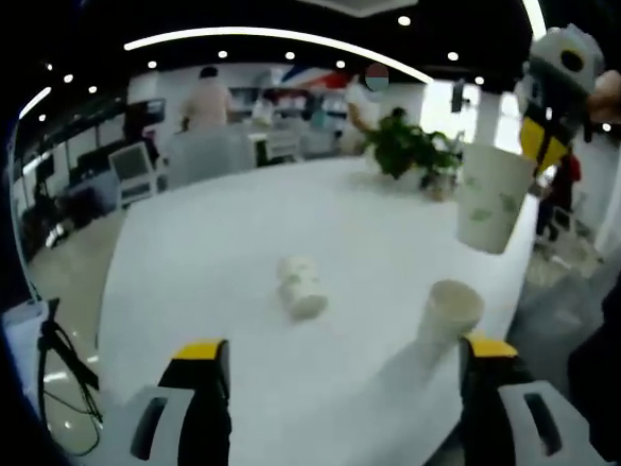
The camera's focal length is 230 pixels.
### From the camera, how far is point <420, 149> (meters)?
0.726 m

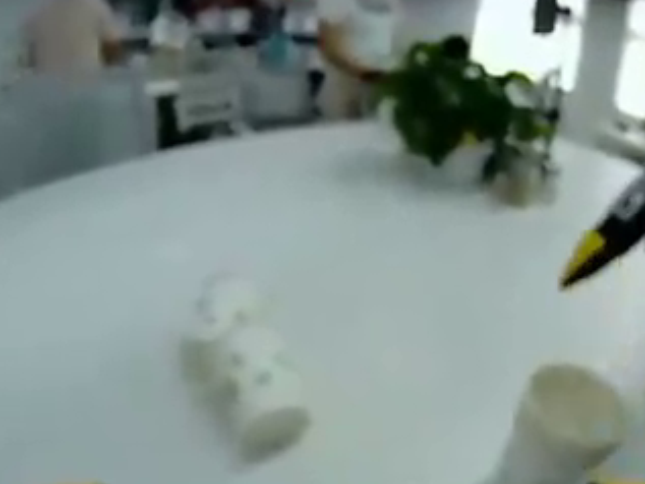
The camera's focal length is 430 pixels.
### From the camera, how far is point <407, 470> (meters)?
0.289 m

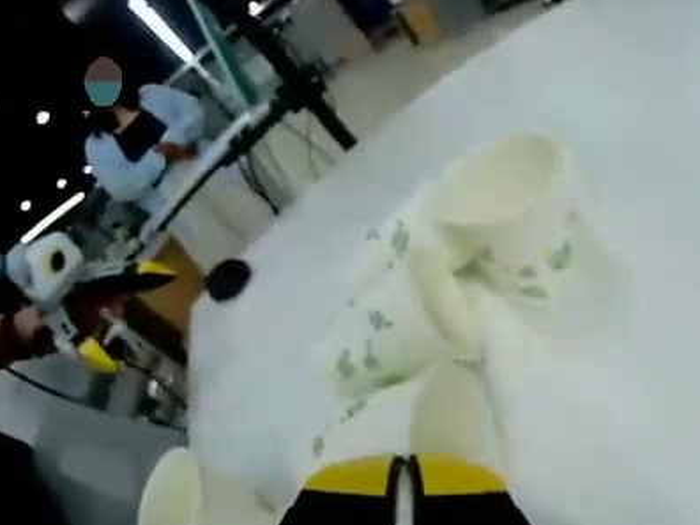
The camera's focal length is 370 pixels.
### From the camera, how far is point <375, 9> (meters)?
4.808 m

